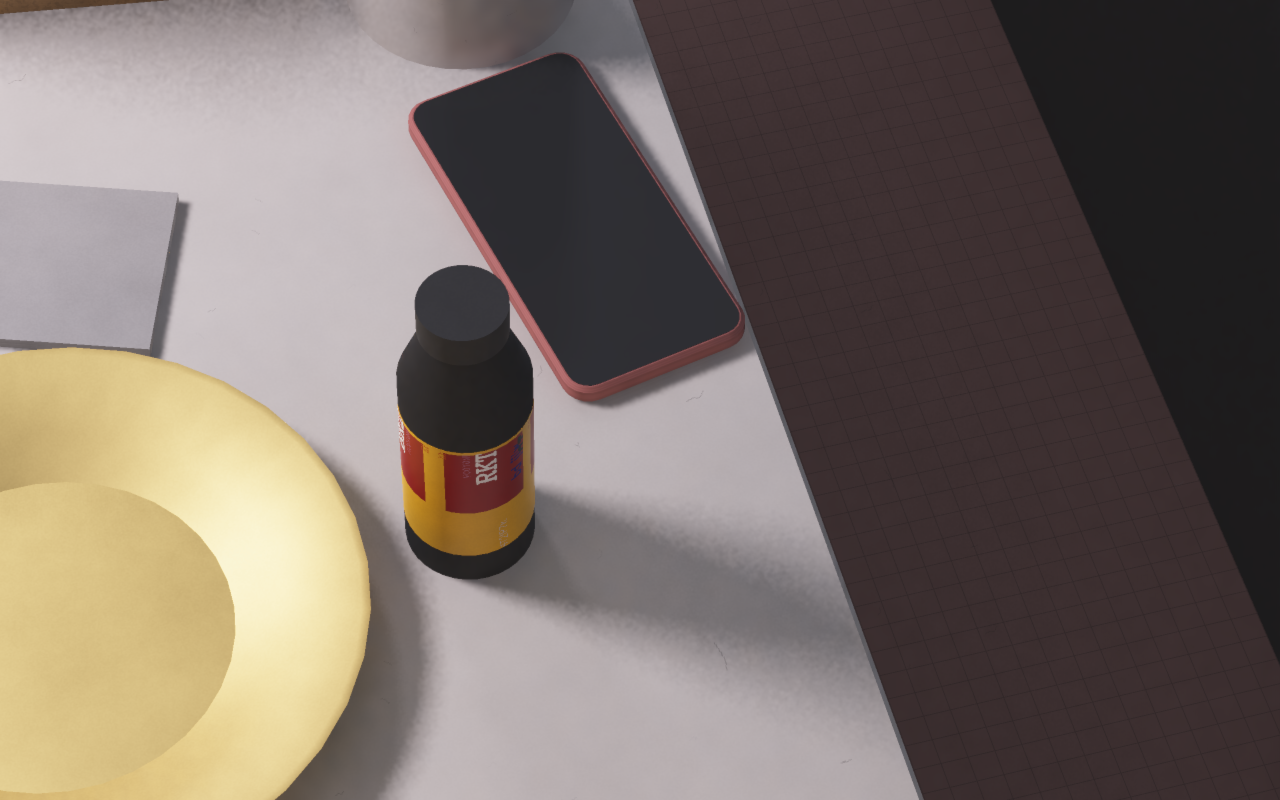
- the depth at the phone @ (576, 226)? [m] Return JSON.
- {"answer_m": 1.38}
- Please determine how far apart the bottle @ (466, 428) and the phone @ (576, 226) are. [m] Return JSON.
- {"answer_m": 0.17}
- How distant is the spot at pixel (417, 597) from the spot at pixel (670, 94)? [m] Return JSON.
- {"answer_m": 0.96}
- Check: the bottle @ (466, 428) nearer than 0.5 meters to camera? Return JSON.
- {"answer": false}
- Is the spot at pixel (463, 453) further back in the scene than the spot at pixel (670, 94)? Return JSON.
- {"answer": false}
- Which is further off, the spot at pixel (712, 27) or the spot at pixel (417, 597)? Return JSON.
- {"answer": "spot at pixel (712, 27)"}
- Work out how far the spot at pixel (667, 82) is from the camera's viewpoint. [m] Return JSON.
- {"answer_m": 2.23}
